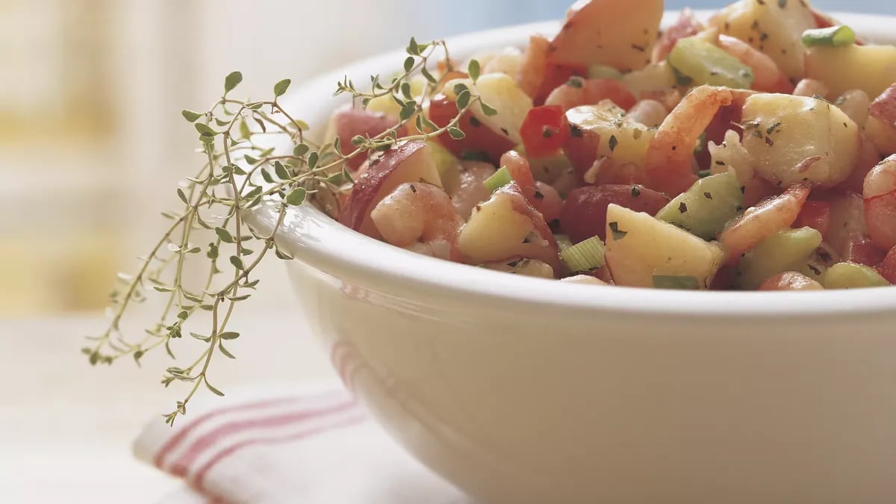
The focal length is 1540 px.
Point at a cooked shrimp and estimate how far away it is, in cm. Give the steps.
Position in the image: (682, 140)
Edges: (655, 190), (711, 86)
Size in the image = √((711 - 655)² + (190 - 86)²) = 118 px
Physical size ≈ 2.4 cm
Depth = focal length · physical size / size in the image = 1540 · 2.4 / 118 = 31.3 cm
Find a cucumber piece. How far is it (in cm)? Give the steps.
Position in the image: (706, 205)
Edges: (660, 219), (739, 190)
Size in the image = √((739 - 660)² + (219 - 190)²) = 84 px
Physical size ≈ 1.7 cm
Depth = focal length · physical size / size in the image = 1540 · 1.7 / 84 = 31.2 cm
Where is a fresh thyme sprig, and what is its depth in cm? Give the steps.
Position in the image: (243, 193)
Edges: (100, 361), (430, 42)
Size in the image = √((430 - 100)² + (361 - 42)²) = 459 px
Physical size ≈ 10.1 cm
Depth = focal length · physical size / size in the image = 1540 · 10.1 / 459 = 33.9 cm
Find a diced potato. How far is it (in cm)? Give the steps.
Position in the image: (799, 139)
Edges: (743, 120), (855, 159)
Size in the image = √((855 - 743)² + (159 - 120)²) = 119 px
Physical size ≈ 2.4 cm
Depth = focal length · physical size / size in the image = 1540 · 2.4 / 119 = 31.1 cm
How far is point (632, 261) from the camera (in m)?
0.288
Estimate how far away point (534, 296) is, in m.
0.265
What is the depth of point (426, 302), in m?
0.277
